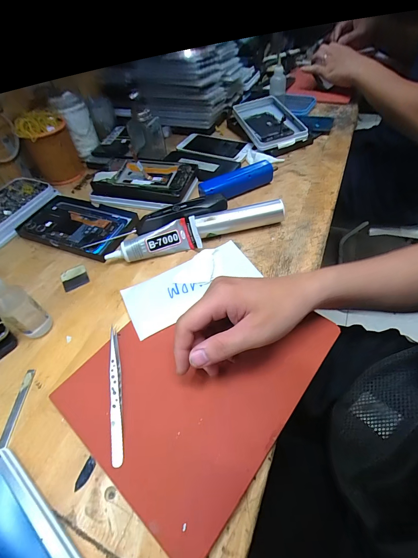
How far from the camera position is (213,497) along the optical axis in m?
0.220

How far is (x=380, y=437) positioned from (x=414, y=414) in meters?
0.040

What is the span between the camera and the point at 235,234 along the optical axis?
42.0 cm

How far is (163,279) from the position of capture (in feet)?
1.219

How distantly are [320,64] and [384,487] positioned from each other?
0.870 metres

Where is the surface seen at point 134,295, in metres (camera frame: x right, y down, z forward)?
(-0.096, 0.021, 0.356)

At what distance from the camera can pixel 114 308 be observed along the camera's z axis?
356 mm

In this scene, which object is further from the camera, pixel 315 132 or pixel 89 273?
pixel 315 132

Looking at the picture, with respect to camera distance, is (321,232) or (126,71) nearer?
(321,232)

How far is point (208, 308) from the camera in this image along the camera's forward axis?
0.248 m

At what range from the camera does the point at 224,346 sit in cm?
24.1

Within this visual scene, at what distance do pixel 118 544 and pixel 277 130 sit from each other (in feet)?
2.074

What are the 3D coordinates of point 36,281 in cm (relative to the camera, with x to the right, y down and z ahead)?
(-25.0, 0.4, 40.1)

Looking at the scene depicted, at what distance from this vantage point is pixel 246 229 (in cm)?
42.0

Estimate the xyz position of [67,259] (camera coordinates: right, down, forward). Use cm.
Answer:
(-21.5, -3.0, 42.2)

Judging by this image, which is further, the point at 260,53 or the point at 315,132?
the point at 260,53

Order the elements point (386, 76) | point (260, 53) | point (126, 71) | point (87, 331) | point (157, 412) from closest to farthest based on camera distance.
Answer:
point (157, 412) → point (87, 331) → point (126, 71) → point (386, 76) → point (260, 53)

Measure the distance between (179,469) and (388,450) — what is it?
0.203 m

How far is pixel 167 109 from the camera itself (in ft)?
2.104

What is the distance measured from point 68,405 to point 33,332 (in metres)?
0.107

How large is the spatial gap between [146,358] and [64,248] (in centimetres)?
24.5

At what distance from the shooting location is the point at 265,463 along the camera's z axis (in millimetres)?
237

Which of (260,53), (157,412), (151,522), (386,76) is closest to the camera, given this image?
(151,522)
